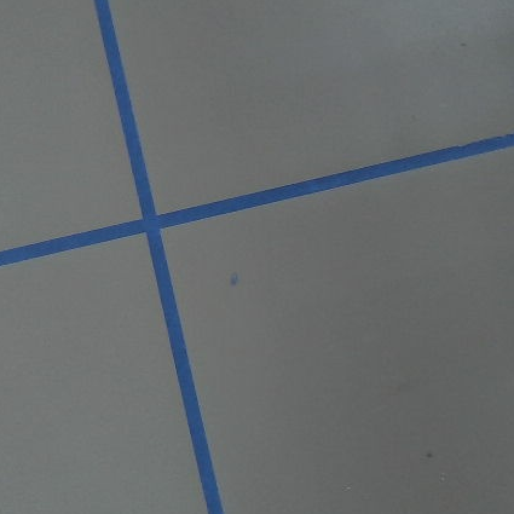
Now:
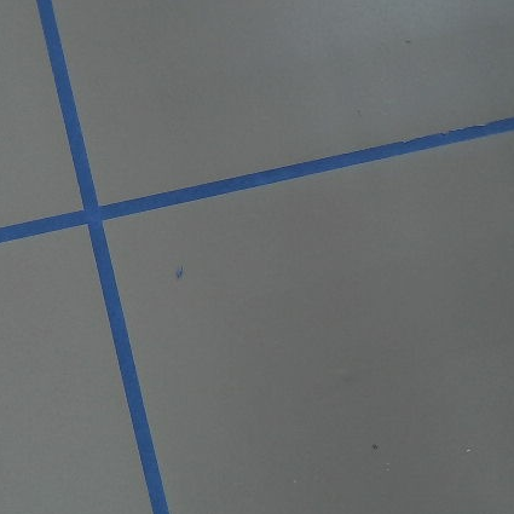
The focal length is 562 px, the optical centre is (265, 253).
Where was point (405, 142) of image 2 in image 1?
[461, 146]
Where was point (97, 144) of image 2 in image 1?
[154, 154]
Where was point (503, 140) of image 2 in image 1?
out of view
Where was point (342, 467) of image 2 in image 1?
[397, 475]
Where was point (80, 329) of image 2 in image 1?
[139, 334]
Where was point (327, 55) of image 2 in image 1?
[380, 60]
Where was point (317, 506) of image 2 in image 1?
[371, 513]
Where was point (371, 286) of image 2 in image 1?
[426, 293]
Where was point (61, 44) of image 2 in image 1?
[119, 57]
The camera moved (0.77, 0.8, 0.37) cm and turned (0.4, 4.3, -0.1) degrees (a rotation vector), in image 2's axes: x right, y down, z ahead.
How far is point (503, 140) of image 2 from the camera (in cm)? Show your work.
Same point in image 1: out of view, so can't triangulate
Depth by eye ≈ 43.7 cm
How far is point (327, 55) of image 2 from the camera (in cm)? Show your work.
Same point in image 1: (380, 60)
Lens distortion: small
Corrected for the turn = (380, 60) rotated by (-0.4, -4.3, 0.1) degrees = (337, 67)
Disparity in y = 67 − 55 = 12 px
Pixels from centre = 67 − 253 = -186 px
Depth = (focal length × move down − pixels from centre × move ahead) ÷ disparity = (562 × 0.8 − (-186) × 0.37) ÷ 12 = (449.6 − (-68.82)) ÷ 12 = 518.42 ÷ 12 = 43.2 cm
